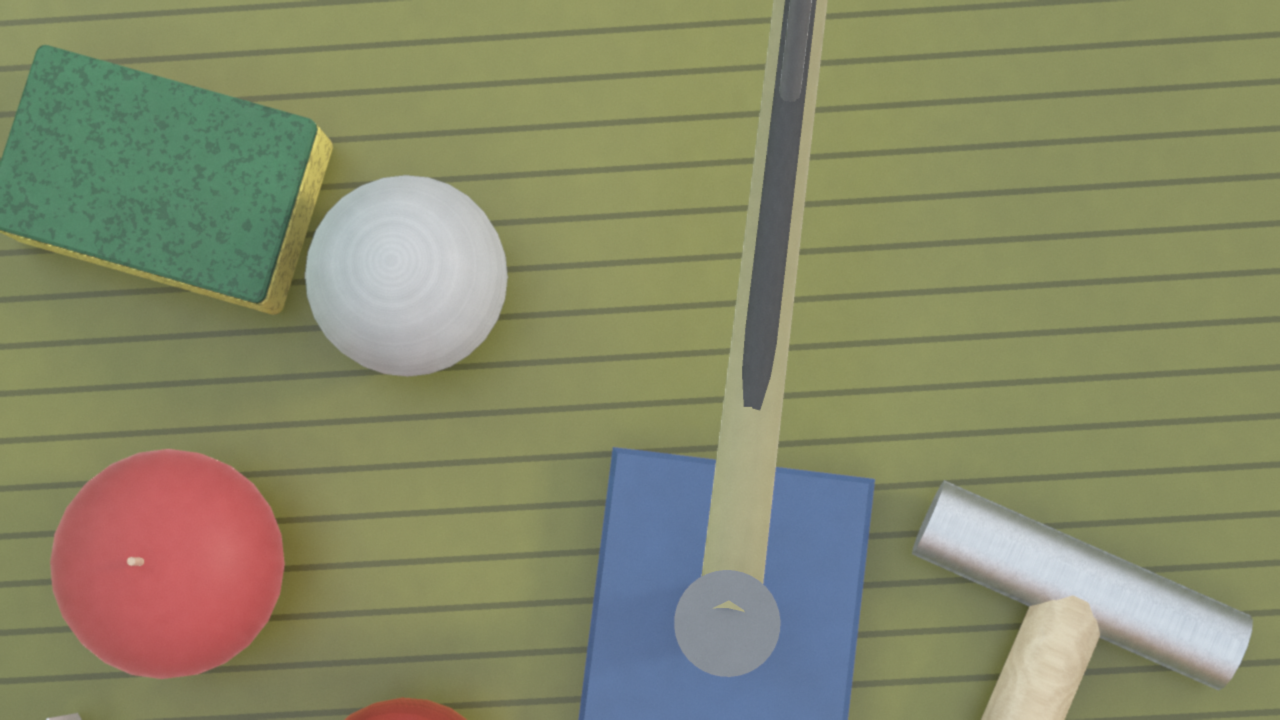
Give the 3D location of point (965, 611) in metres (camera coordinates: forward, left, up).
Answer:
(0.726, -0.111, -0.085)

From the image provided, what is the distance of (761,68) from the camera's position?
2.458ft

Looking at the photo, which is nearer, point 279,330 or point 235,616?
point 235,616

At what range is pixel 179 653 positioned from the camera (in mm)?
678

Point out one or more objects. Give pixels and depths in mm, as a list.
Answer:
- sponge [160,178]: 718 mm
- ball [406,275]: 679 mm

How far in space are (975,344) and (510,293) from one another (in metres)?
0.162

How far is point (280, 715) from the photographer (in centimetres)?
73.1

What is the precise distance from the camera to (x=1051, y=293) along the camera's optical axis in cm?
73.7

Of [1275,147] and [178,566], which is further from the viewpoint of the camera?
[1275,147]

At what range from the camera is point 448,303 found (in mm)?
685

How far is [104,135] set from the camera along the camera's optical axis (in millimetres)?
720

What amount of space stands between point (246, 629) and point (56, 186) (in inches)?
6.45

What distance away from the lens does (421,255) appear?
2.231ft

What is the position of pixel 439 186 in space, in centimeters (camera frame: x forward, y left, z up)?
(70.1, 6.6, 5.7)

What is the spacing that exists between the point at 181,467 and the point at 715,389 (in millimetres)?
182

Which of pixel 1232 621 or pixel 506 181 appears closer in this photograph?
pixel 1232 621

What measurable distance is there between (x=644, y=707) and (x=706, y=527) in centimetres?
6.3

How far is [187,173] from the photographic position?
2.355 ft
